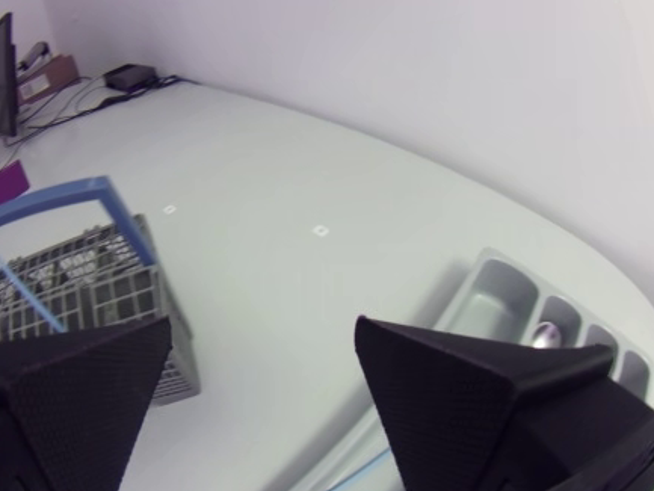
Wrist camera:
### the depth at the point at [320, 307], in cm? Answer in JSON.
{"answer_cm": 37.4}

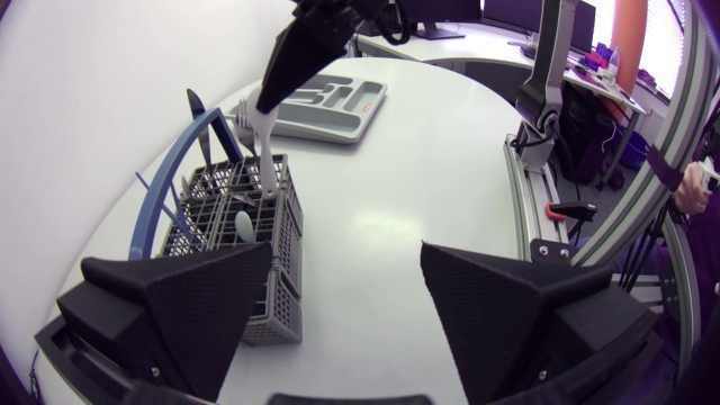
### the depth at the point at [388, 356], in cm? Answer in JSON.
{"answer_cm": 24.4}

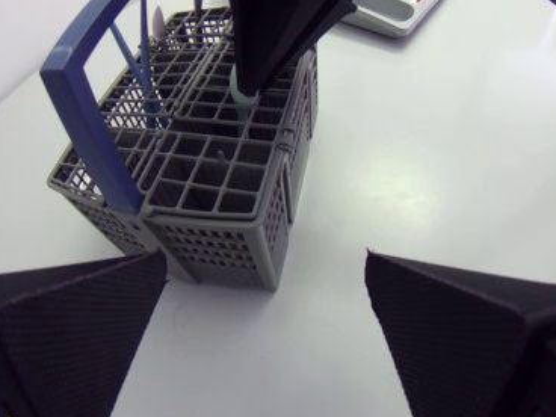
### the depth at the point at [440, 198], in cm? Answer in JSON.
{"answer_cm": 29.3}

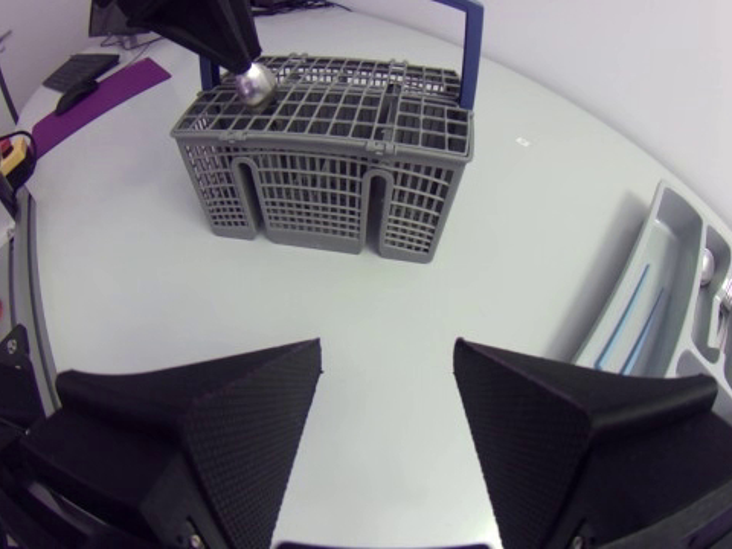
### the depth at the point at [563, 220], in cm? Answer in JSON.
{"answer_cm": 34.6}

